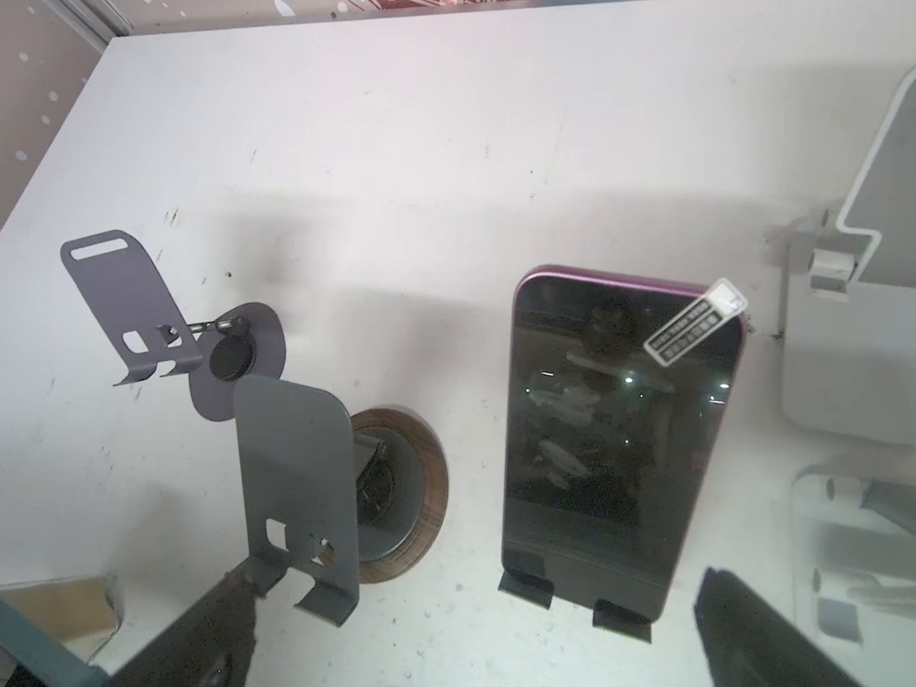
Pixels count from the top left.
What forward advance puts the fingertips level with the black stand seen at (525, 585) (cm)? 7.9cm
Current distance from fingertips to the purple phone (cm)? 8.5cm
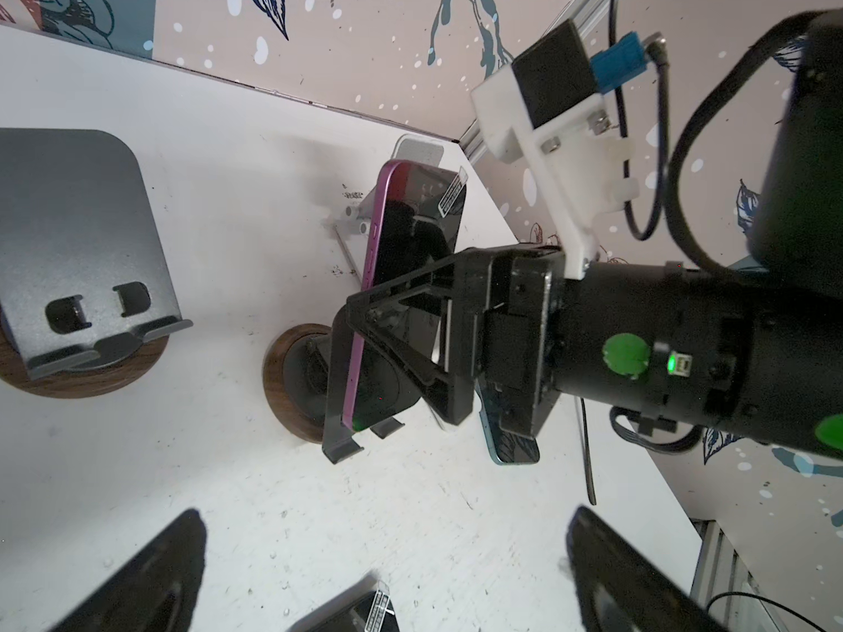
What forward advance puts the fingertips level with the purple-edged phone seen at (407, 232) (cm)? 13.4cm
